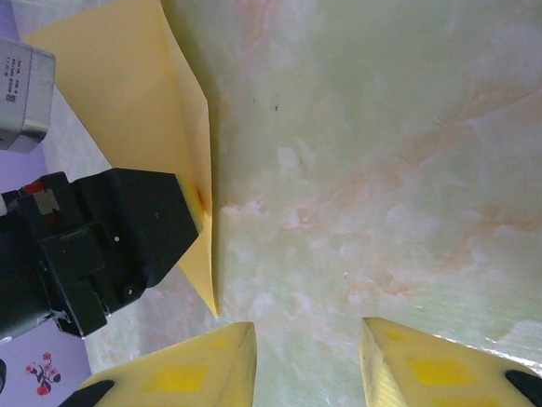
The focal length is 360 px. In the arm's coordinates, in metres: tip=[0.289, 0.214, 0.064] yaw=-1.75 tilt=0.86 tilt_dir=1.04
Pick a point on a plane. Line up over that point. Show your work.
Plane: pixel (140, 92)
Going straight down, the gripper lands at: (415, 279)
Error right in the picture ≈ -0.165 m
Error up in the picture ≈ 0.079 m
Picture right, in the arm's axes = (cos(yaw), sin(yaw)) = (cos(-1.75), sin(-1.75)) = (-0.178, -0.984)
Picture up, in the arm's axes = (-sin(yaw), cos(yaw)) = (0.984, -0.178)
Move = error right × picture right + error up × picture up = -0.165 × (-0.178, -0.984) + 0.079 × (0.984, -0.178) = (0.107, 0.148) m
New position = tip + move = (0.289, 0.214) + (0.107, 0.148) = (0.396, 0.362) m
Length of the move = √(0.107² + 0.148²) = 0.183 m
Lined up already (within 0.02 m)? 0.183 ≥ 0.02, so no
